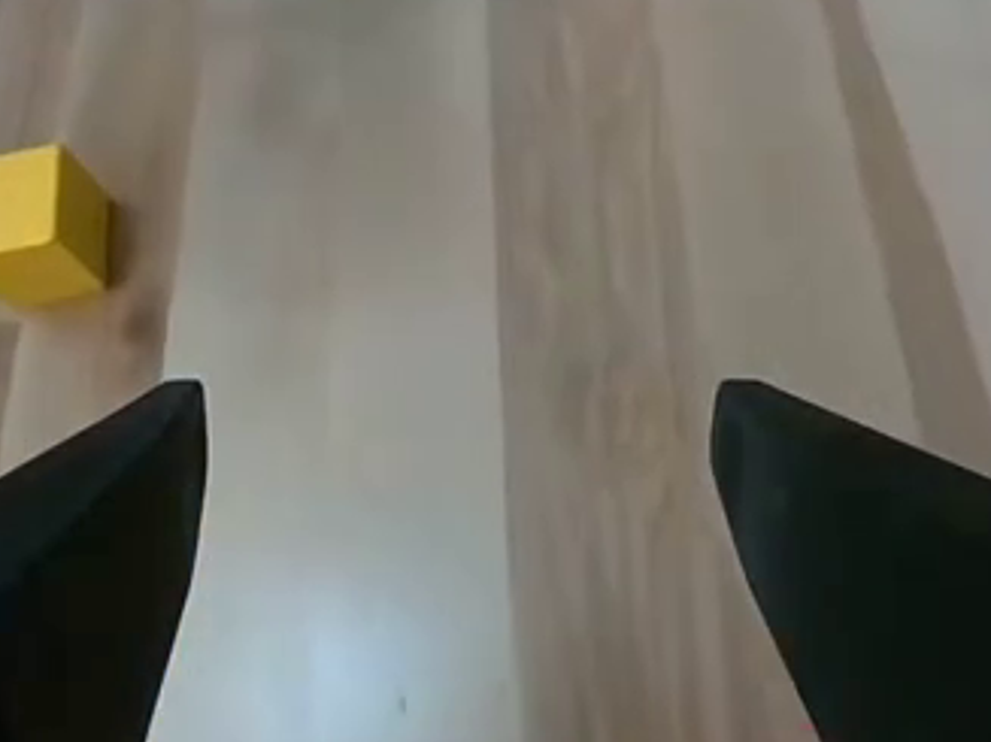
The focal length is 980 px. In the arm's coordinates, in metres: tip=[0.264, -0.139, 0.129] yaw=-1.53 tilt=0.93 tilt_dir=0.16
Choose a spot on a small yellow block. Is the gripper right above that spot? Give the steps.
Small yellow block: pixel (31, 201)
Spot straight below the gripper: (502, 654)
Error right in the picture ≈ -0.111 m
Error up in the picture ≈ 0.106 m
Picture right, in the arm's axes = (cos(yaw), sin(yaw)) = (cos(-1.53), sin(-1.53)) = (0.041, -0.999)
Picture up, in the arm's axes = (-sin(yaw), cos(yaw)) = (0.999, 0.041)
Move = error right × picture right + error up × picture up = -0.111 × (0.041, -0.999) + 0.106 × (0.999, 0.041) = (0.101, 0.115) m
New position = tip + move = (0.264, -0.139) + (0.101, 0.115) = (0.365, -0.024) m
Distance to move = √(0.101² + 0.115²) = 0.153 m
Lined up (within 0.02 m)? 0.153 ≥ 0.02, so no
